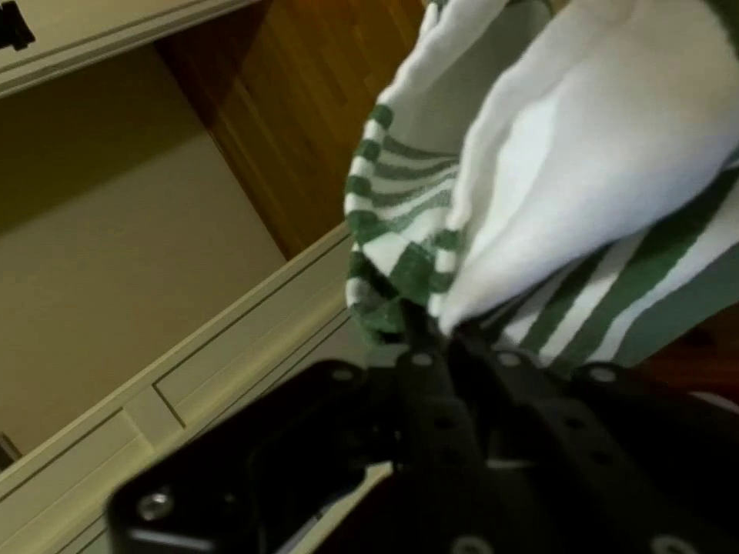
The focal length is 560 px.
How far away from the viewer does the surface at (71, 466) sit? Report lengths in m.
1.37
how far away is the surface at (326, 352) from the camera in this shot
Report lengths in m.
1.82
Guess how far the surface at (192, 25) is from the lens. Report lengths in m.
1.81
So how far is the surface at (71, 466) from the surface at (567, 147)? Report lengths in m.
1.55
